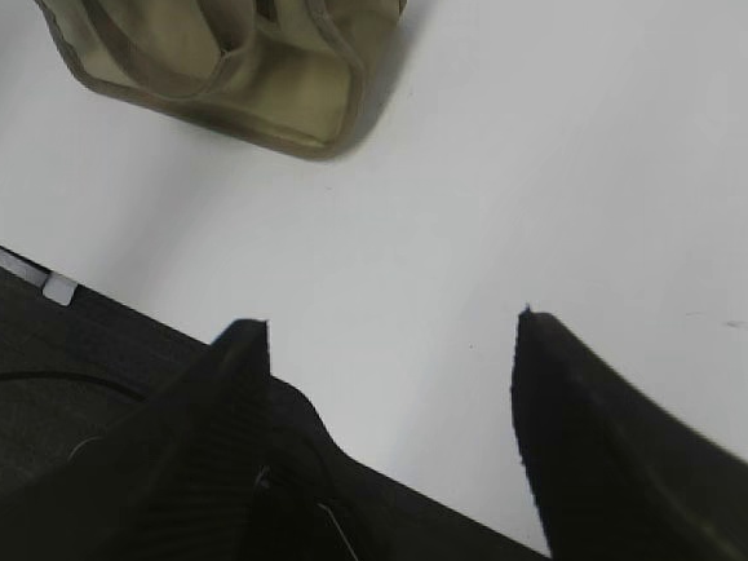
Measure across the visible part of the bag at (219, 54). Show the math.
Real size ≈ 25.1 cm
Edge pixels: (60, 54), (393, 54)
Size in pixels = 393 - 60 = 333 px
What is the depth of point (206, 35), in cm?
40.2
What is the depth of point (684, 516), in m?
0.062
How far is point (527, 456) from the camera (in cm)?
11.3
